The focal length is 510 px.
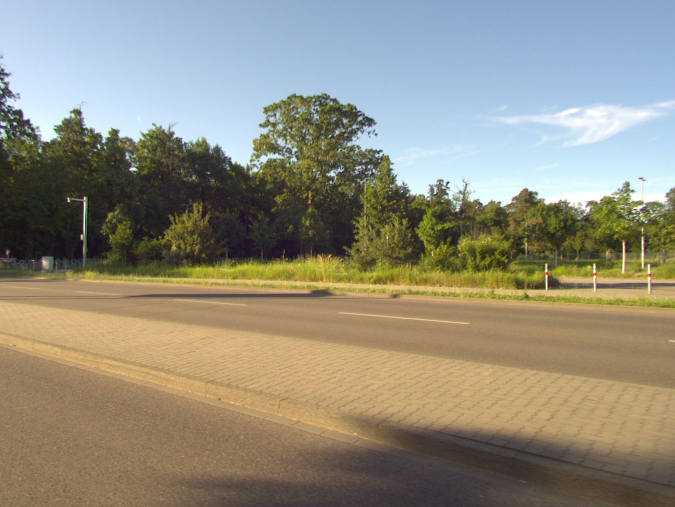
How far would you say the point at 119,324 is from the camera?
31.8 ft

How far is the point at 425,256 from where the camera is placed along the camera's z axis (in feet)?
89.6

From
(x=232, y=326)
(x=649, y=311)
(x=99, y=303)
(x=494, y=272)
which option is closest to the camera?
(x=232, y=326)

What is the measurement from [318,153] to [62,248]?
3660 cm

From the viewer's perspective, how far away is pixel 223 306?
14538 millimetres

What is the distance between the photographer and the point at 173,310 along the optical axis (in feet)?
44.6

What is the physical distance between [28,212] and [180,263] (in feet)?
104

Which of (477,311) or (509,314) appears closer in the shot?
(509,314)

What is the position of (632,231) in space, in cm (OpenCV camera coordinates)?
(2020, -155, 3847)

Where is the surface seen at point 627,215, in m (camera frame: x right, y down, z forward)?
(19.80, -2.59, 38.32)

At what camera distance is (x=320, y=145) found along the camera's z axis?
65.8 m

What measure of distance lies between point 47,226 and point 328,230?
125 ft

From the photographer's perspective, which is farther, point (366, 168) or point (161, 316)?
point (366, 168)

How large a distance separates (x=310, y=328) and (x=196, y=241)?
2791 centimetres

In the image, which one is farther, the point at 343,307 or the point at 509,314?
the point at 343,307

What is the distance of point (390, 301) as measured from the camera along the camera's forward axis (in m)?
15.2

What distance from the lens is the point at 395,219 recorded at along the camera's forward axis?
84.9ft

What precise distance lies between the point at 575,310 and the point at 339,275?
15.0 metres

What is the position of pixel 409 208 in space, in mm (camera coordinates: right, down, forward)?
(3455, -2178, 25738)

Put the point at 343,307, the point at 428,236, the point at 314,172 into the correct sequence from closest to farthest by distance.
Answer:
the point at 343,307 < the point at 428,236 < the point at 314,172

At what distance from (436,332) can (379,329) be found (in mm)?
1163

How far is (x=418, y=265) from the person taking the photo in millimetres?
27197

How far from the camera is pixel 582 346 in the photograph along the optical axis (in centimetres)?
812
